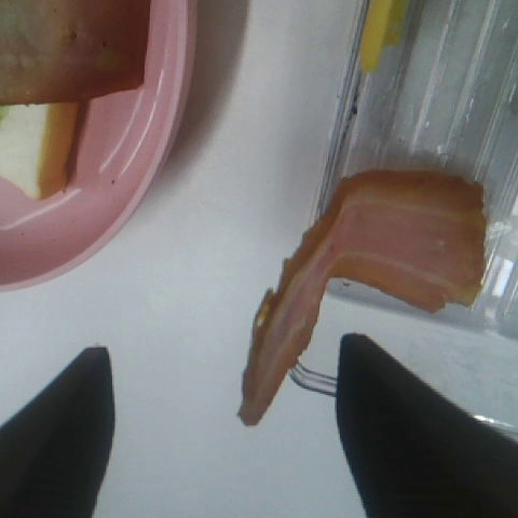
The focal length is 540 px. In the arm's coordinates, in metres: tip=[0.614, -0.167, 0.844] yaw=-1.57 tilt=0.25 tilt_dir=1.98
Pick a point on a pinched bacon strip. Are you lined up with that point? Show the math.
Pinched bacon strip: pixel (403, 232)
Going straight down, the gripper lands at: (267, 208)
Error right in the image: about 0.048 m
Error up in the image: about 0.003 m
Image right, in the arm's axes = (cos(yaw), sin(yaw)) = (cos(-1.57), sin(-1.57)) = (0.001, -1.000)
Image up, in the arm's axes = (-sin(yaw), cos(yaw)) = (1.000, 0.001)
Move = error right * image right + error up * image up = 0.048 * (0.001, -1.000) + 0.003 * (1.000, 0.001) = (0.003, -0.048) m
Goal = tip + move = (0.614, -0.167) + (0.003, -0.048) = (0.617, -0.215) m
Length of the move = sqrt(0.003^2 + (-0.048)^2) = 0.048 m
Lined up (within 0.02 m)? 0.048 >= 0.02, so no
